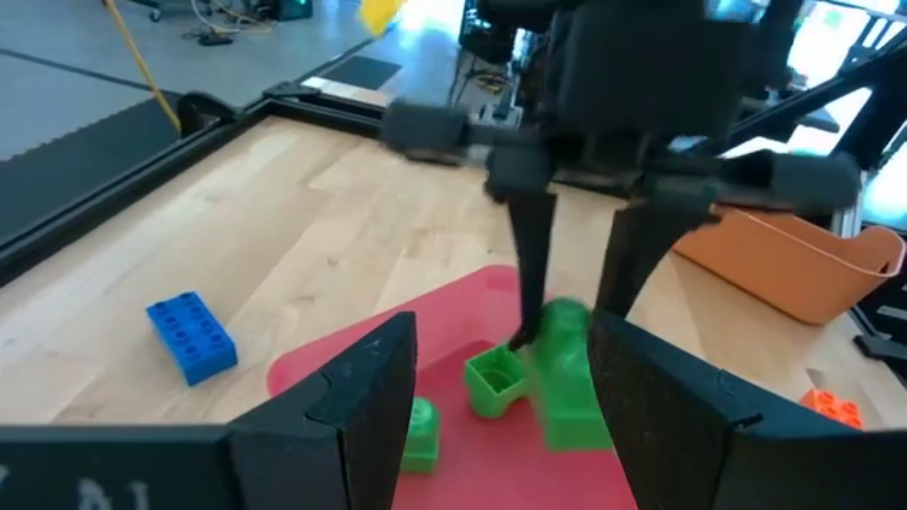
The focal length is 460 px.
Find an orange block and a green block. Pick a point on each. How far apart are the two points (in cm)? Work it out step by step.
Orange block: pixel (819, 398), depth ≈ 34.3 cm
Green block: pixel (423, 434), depth ≈ 25.2 cm
Gap in the image plane ≈ 29.3 cm
Depth gap = 34.3 - 25.2 = 9.1 cm
Straight-line distance = √(gap in the image plane² + depth gap²) = √(29.3² + 9.1²) = 30.7 cm
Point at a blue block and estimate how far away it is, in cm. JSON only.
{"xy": [200, 344], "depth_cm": 29.1}
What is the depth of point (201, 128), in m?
0.559
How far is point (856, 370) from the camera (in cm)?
40.9
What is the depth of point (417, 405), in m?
0.259
